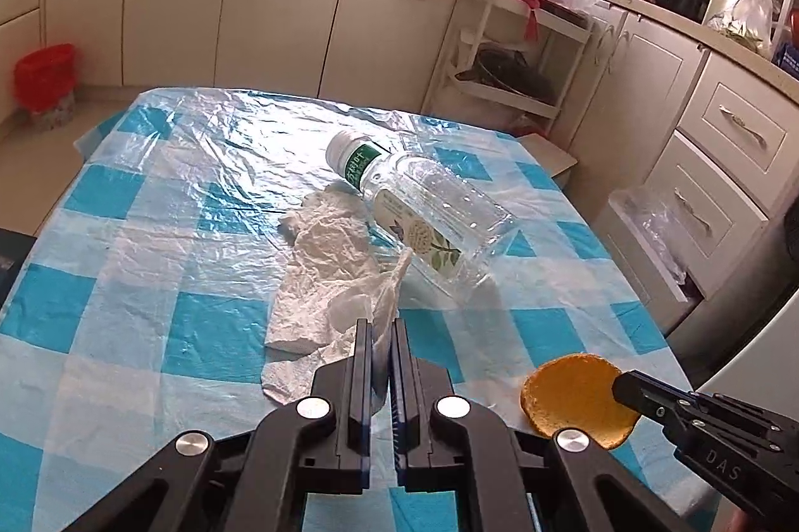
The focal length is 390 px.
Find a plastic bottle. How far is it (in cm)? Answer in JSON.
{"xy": [455, 228], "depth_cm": 23.8}
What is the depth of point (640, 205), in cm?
71.4
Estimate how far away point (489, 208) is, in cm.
25.2
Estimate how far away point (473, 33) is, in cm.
97.6
